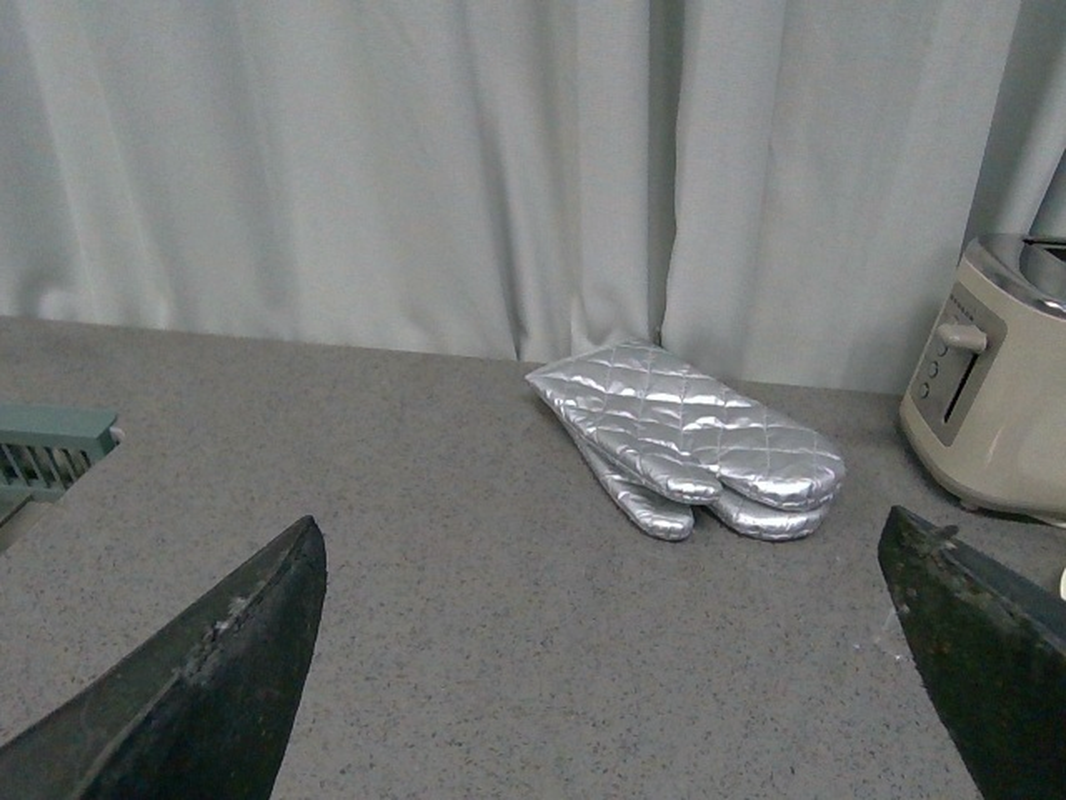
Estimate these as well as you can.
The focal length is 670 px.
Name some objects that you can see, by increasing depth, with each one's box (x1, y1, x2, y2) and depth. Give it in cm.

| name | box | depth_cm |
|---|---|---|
| beige toaster | [901, 235, 1066, 525] | 49.6 |
| silver quilted oven mitt | [565, 425, 695, 542] | 49.8 |
| silver quilted oven mitt | [706, 488, 829, 542] | 50.2 |
| silver quilted oven mitt | [526, 342, 844, 512] | 57.2 |
| white curtain | [0, 0, 1066, 392] | 59.6 |
| green plastic crate | [0, 403, 117, 500] | 59.8 |

